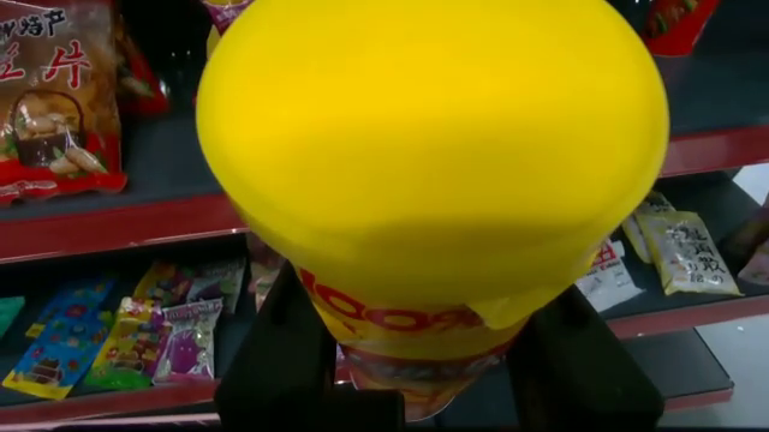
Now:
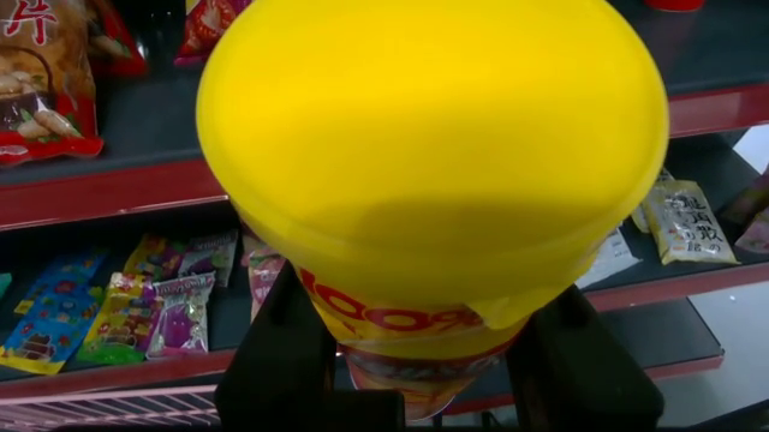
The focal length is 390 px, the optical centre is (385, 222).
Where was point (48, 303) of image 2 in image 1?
[59, 326]
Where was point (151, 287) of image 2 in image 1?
[160, 312]
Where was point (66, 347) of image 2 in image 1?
[74, 371]
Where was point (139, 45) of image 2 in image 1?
[162, 84]
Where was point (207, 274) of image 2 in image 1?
[215, 300]
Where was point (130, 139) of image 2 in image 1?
[151, 175]
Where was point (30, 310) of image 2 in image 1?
[41, 333]
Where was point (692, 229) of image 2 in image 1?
[694, 260]
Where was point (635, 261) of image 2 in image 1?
[638, 291]
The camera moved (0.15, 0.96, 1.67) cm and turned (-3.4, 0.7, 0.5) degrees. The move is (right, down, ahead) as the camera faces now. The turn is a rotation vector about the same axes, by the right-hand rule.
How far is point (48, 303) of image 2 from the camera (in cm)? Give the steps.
Same point in image 1: (59, 326)
Lens distortion: small
Without the rotation = (59, 326) rotated by (3.4, -0.7, -0.5) degrees = (56, 305)
Shift in x = 56 - 48 = 8 px, too small to triangulate
Estimated depth: about 70.8 cm
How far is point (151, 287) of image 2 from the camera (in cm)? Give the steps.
Same point in image 1: (160, 312)
Lens distortion: small
Without the rotation = (160, 312) rotated by (3.4, -0.7, -0.5) degrees = (157, 290)
Shift in x = 157 - 151 = 6 px, too small to triangulate
Estimated depth: about 69.8 cm
